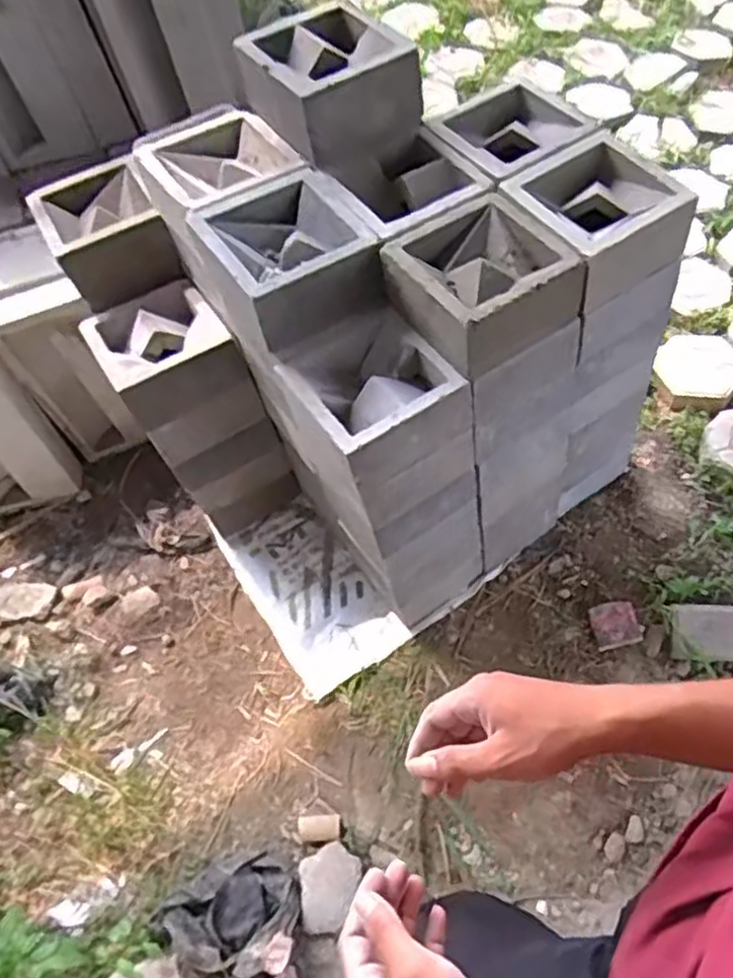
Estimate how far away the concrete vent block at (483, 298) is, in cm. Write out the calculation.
Endpoints: (416, 328), (564, 245)
Physical size ≈ 23.4 cm
Size in the image = √((564 − 416)² + (328 − 245)²) = 170 px
Focal length ≈ 710 px
Depth = focal length × physical size / size in the image = 710 × 23.4 / 170 = 97.7 cm
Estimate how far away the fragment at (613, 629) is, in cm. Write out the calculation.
Endpoints: (594, 638), (643, 625)
Physical size ≈ 9.9 cm
Size in the image = √((643 − 594)² + (638 − 625)²) = 51 px
Depth = focal length × physical size / size in the image = 710 × 9.9 / 51 = 137.8 cm
